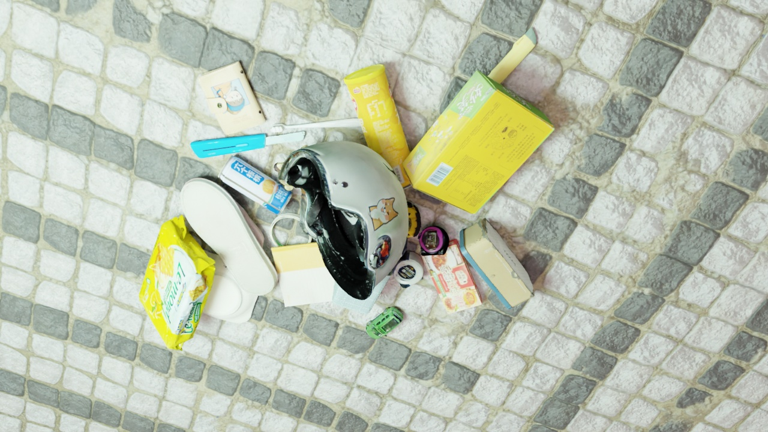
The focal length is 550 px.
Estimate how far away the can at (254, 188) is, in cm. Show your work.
Edge pixels: (224, 165), (286, 205)
Actual size ≈ 13.8 cm
Size in the image = √((286 − 224)² + (205 − 165)²) = 74 px
Depth = focal length × actual size ÷ size in the image = 550 × 13.8 ÷ 74 = 102.6 cm
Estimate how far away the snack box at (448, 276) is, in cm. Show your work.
Edge pixels: (450, 241), (477, 306)
Actual size ≈ 14.2 cm
Size in the image = √((477 − 450)² + (306 − 241)²) = 70 px
Depth = focal length × actual size ÷ size in the image = 550 × 14.2 ÷ 70 = 111.6 cm
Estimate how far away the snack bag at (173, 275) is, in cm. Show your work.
Edge pixels: (181, 216), (176, 349)
Actual size ≈ 27.0 cm
Size in the image = √((181 − 176)² + (349 − 216)²) = 133 px
Depth = focal length × actual size ÷ size in the image = 550 × 27.0 ÷ 133 = 111.7 cm
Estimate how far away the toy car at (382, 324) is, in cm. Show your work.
Edge pixels: (368, 335), (400, 309)
Actual size ≈ 8.8 cm
Size in the image = √((400 − 368)² + (335 − 309)²) = 41 px
Depth = focal length × actual size ÷ size in the image = 550 × 8.8 ÷ 41 = 118.0 cm
